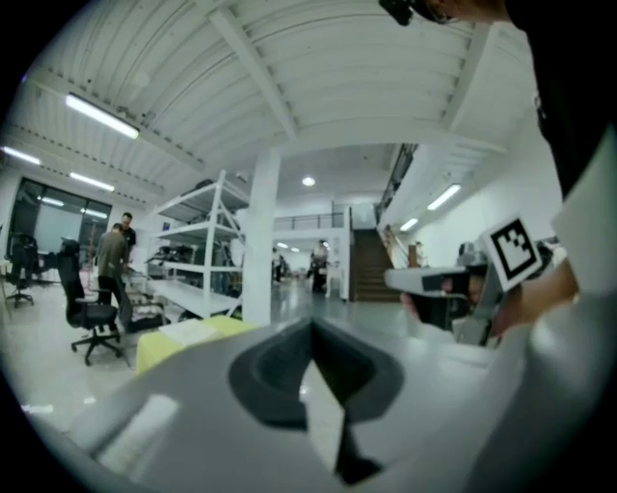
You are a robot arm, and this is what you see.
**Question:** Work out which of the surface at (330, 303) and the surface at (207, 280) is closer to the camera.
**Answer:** It looks like the surface at (207, 280) is nearer.

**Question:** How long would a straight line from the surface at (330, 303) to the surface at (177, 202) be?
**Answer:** About 3.2 metres.

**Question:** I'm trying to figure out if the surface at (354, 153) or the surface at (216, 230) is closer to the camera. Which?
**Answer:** Pretty sure it's the surface at (216, 230).

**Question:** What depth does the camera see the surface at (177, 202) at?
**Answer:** The depth is 1.5 metres.

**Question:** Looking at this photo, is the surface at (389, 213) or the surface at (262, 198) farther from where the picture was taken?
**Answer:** Probably the surface at (389, 213).

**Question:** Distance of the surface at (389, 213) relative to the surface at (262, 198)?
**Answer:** I'd say 4.3 metres.

